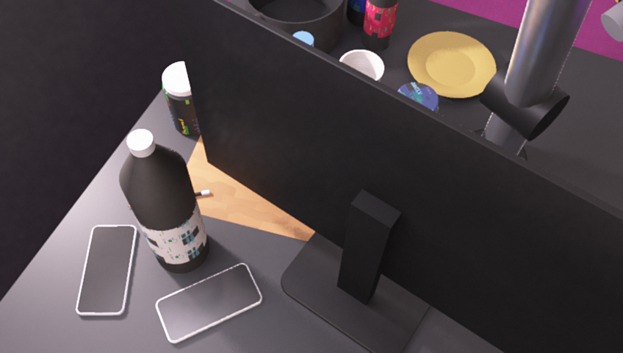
[request] Tell me the distance from the viewpoint to the phone at pixel [107, 271]. Answer in centimeters. Answer in JSON.
[reply] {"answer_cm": 92.2}
[request] what depth is pixel [203, 202] at
Answer in centimeters. Answer in JSON.
[reply] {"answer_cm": 99.9}
[request] Tell me by how much the plate at pixel [451, 64] is farther from the camera than the bottle at pixel [164, 203]. Answer in centimeters. Answer in JSON.
[reply] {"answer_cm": 43.5}
[request] Along the viewing direction, how far away is pixel [362, 335]? Answer in centimeters. Answer in JSON.
[reply] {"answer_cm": 87.6}
[request] Straight-line distance, the bottle at pixel [164, 203] to pixel [203, 202]? Answer in centimeters. Answer in JSON.
[reply] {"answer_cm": 26.0}
[request] Tell me the distance from the viewpoint to pixel [373, 155]. Answer in centimeters. Answer in JSON.
[reply] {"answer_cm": 63.2}
